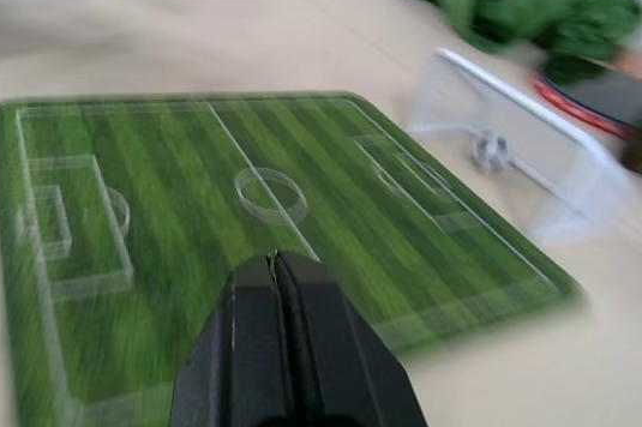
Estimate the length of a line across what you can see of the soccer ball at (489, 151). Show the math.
Actual size ≈ 2.3 cm
Edges: (472, 157), (508, 146)
Size in the image = sqrt((508 - 472)^2 + (157 - 146)^2) = 38 px
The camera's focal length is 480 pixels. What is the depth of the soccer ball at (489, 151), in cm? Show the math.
Depth = focal length * actual size / size in the image = 480 * 2.3 / 38 = 29.1 cm
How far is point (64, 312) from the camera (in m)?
0.15
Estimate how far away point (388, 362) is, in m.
0.07
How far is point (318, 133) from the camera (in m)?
0.28
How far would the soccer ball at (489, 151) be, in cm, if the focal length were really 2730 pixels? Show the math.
Depth = focal length * actual size / size in the image = 2730 * 2.3 / 38 = 165.2 cm
